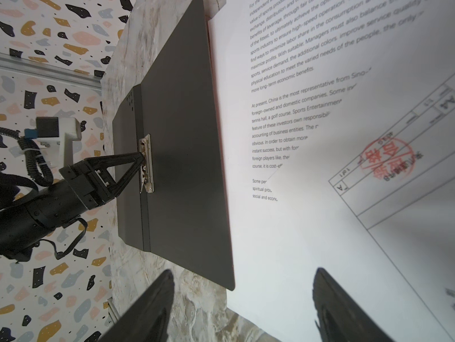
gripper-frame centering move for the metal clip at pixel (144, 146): 183 mm to the left; 38 mm down.
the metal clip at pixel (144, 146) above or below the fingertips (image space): Above.
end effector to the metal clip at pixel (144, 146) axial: 276 mm.
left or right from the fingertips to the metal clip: Left.
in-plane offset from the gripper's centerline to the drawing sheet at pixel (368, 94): 73 mm to the right; 74 mm up.
